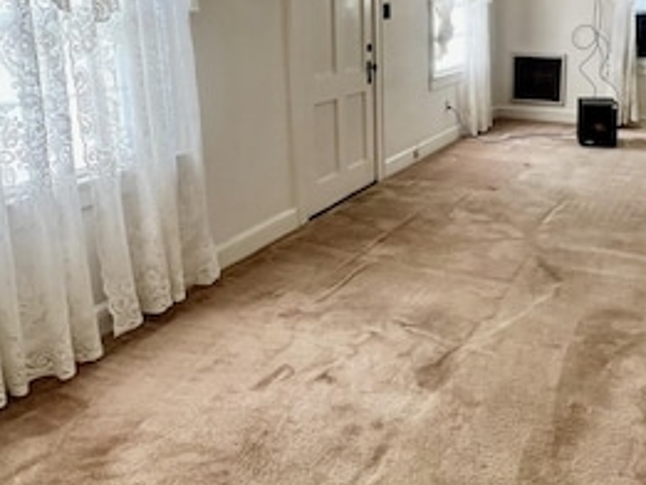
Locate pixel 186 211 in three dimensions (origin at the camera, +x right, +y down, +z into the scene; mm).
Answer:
(-591, -175, 3021)

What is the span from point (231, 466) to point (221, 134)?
1613 millimetres

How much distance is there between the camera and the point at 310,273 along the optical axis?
326 cm

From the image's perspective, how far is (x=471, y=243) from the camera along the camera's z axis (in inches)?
137

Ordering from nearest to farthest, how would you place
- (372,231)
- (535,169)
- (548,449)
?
1. (548,449)
2. (372,231)
3. (535,169)

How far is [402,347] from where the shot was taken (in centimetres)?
258

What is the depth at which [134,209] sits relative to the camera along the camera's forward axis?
2761mm

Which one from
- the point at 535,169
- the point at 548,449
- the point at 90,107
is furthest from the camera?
the point at 535,169

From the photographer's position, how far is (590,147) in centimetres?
526

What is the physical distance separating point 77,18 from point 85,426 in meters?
1.36

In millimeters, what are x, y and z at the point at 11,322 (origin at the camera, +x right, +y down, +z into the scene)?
(-1003, 223, 2379)

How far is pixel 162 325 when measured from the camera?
288 centimetres

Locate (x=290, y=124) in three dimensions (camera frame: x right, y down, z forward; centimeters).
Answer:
(-17, -69, 362)

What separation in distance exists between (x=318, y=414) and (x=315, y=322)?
599mm

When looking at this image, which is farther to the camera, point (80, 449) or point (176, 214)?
point (176, 214)

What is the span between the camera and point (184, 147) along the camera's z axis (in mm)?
2889

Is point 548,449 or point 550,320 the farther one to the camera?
point 550,320

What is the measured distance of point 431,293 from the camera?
2977 mm

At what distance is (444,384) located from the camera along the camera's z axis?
2342mm

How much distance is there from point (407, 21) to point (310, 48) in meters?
1.30

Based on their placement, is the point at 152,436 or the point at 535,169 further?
the point at 535,169

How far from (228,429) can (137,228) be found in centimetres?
97

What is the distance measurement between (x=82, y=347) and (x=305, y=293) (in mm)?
922
